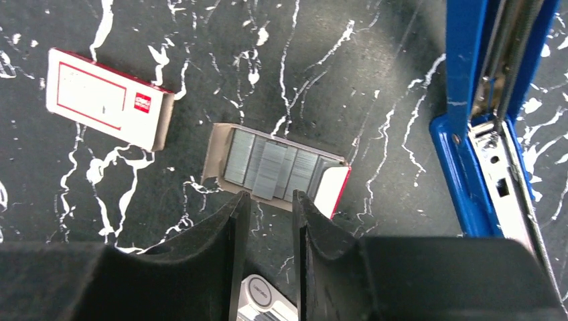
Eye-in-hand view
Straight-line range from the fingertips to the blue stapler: 112 millimetres.
